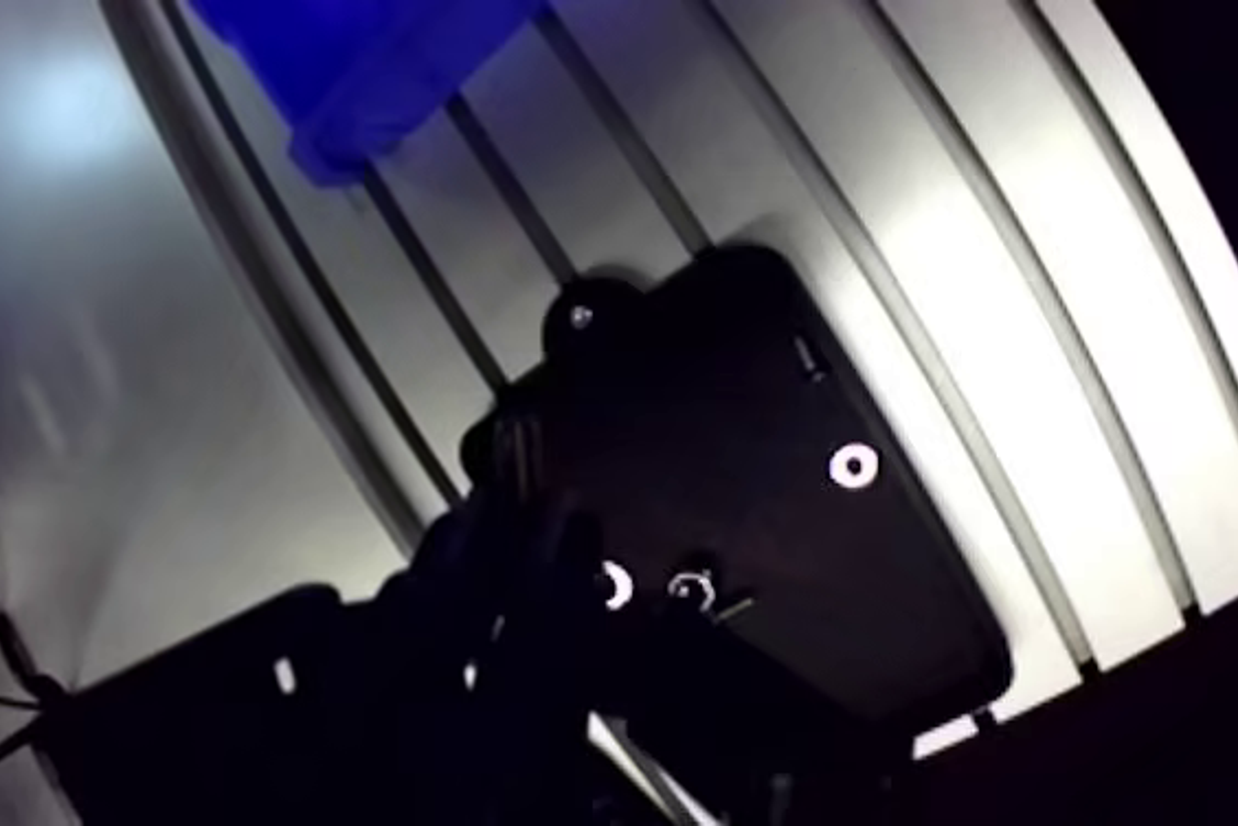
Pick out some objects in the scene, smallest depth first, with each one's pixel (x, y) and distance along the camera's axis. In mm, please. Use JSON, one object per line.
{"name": "blue plastic bin", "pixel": [350, 80], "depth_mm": 243}
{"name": "white ring", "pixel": [854, 466], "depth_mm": 308}
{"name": "black plastic tray", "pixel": [716, 414], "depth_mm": 314}

